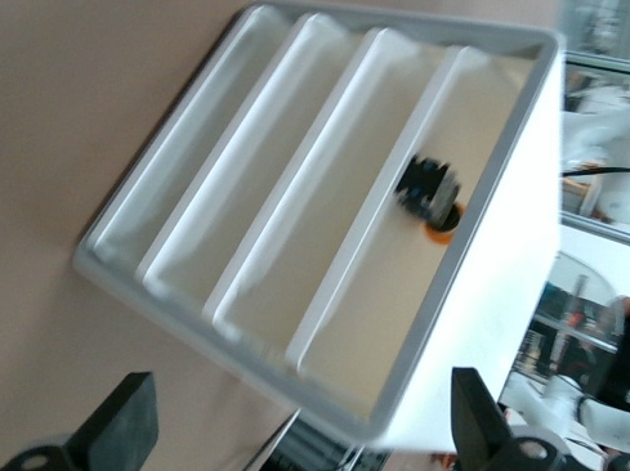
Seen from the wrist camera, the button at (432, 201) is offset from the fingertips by 7.4 centimeters to the right.
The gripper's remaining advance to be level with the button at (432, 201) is 18.0 centimeters.
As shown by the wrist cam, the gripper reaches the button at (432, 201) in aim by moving up.
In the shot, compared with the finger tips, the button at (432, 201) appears higher.
